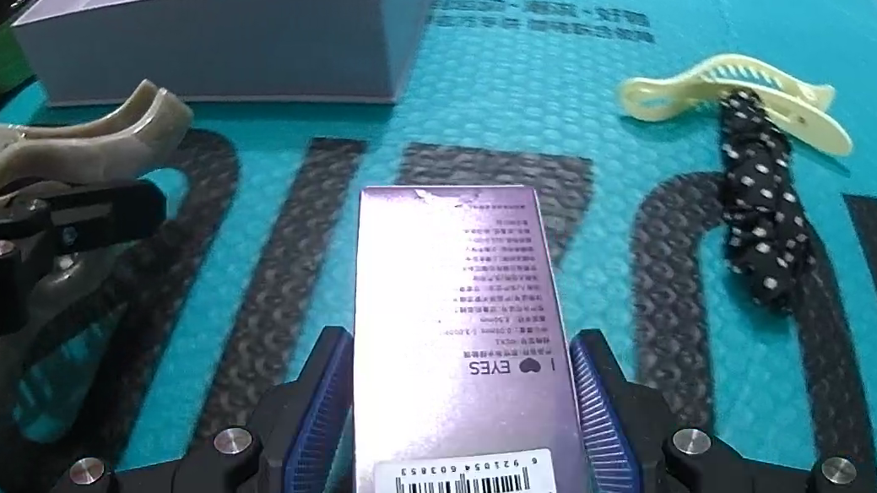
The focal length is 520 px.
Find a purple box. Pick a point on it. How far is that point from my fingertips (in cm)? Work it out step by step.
Where the fingertips would meet: at (466, 344), depth ≈ 12.9 cm
Purple box: at (466, 352), depth ≈ 11.3 cm
Forward = object depth − fingertip depth = 11.3 − 12.9 = -1.6 cm
Right of the fingertips ≈ 0.0 cm
Down from the fingertips ≈ -0.3 cm
Total distance = √(forward² + right² + down²) = √((-1.6)² + 0.0² + (-0.3)²) = 1.6 cm
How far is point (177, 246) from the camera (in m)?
0.17
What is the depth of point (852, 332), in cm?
13.6
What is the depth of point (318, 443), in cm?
8.5
